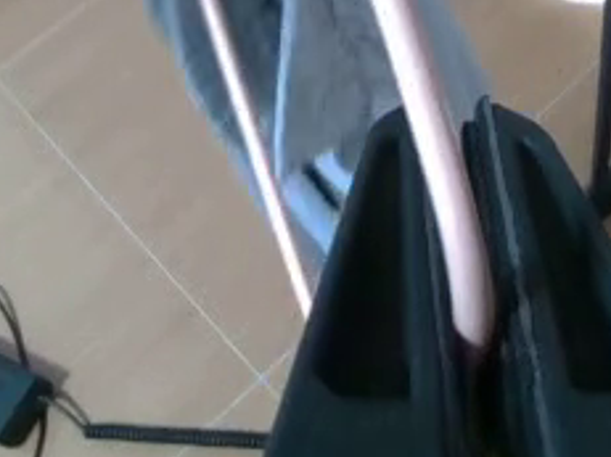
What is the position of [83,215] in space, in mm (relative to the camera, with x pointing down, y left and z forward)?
(-23, 345, 1397)

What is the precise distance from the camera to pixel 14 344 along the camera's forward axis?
1.327 meters

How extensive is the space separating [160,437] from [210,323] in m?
0.165

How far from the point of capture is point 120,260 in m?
1.341

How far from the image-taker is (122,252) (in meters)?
1.344

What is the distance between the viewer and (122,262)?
1.337 metres

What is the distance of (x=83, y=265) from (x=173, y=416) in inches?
11.74

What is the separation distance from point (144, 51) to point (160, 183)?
273 millimetres

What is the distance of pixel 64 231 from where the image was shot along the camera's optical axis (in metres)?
1.395

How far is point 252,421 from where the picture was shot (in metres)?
1.163

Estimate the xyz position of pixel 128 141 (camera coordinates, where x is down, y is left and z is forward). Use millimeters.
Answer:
(-144, 285, 1434)

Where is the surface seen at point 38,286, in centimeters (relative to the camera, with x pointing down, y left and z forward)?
(8.6, 40.2, 136.4)

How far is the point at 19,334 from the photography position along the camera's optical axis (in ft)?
4.382

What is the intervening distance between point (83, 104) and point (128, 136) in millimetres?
121

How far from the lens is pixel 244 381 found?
119.2cm

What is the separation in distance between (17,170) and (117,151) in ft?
0.596

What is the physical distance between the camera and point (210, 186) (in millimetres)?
1349

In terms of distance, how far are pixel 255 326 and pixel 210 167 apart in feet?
0.927
